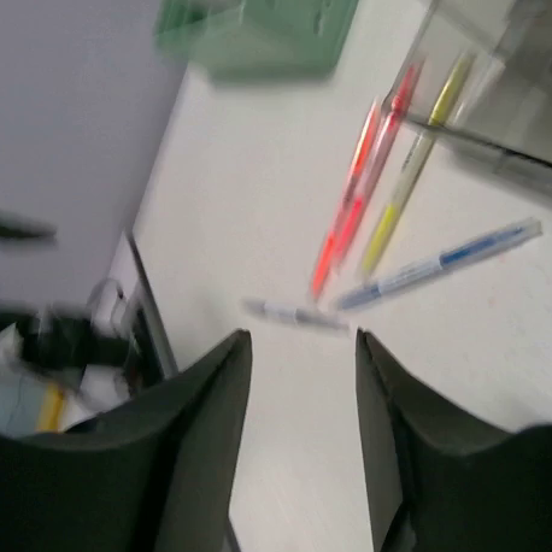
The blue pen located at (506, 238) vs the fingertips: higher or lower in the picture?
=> higher
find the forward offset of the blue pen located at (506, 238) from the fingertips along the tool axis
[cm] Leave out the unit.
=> 8.4
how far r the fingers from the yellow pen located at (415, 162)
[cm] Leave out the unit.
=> 18.1
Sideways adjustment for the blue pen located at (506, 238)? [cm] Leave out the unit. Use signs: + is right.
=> 9.6
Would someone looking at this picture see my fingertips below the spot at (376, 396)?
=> no
